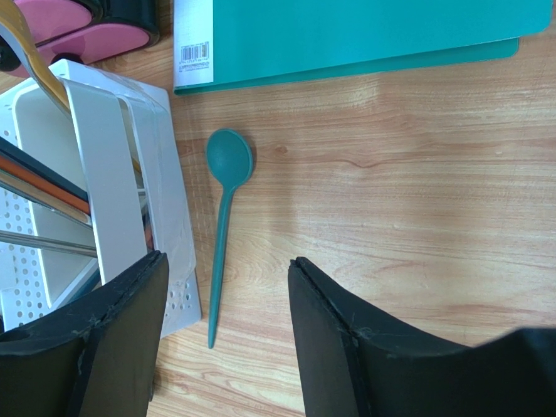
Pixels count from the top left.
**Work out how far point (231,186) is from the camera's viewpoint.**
Depth: 12.2 inches.

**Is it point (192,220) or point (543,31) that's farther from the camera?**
Point (192,220) is deeper.

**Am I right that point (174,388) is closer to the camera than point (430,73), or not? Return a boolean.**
false

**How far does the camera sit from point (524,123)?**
Approximately 9.3 inches.

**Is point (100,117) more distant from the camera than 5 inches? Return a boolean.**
true

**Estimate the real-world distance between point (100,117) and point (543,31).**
Somewhere around 9.7 inches.

